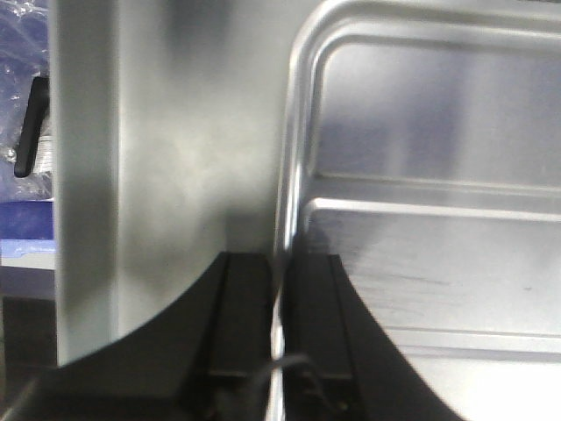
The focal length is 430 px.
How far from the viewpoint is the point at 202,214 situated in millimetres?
131

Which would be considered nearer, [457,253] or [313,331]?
[313,331]

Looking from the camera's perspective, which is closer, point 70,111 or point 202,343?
point 202,343

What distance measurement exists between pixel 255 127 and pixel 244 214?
0.086 ft

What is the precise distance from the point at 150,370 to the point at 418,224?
0.09m

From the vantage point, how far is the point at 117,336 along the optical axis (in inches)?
5.45

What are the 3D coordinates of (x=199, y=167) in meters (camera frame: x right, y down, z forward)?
(-0.021, -0.007, 0.128)

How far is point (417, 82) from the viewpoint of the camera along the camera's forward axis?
12.2 cm

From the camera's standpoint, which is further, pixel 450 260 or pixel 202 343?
pixel 450 260

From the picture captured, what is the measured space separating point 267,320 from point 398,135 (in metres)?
0.07

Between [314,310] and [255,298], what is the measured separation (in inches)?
0.53

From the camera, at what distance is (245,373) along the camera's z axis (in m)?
0.07

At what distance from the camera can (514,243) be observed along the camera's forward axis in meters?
0.13

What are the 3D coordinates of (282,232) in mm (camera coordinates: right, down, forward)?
(4, 12, 125)

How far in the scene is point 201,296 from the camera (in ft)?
0.30

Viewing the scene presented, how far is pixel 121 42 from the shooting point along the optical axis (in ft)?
0.39

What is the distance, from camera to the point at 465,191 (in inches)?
5.12

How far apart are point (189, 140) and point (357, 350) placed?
0.08m

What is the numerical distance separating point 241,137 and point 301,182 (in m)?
0.02

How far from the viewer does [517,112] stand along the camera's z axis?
0.408 ft

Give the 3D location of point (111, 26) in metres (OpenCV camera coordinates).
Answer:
(-0.042, -0.044, 0.116)
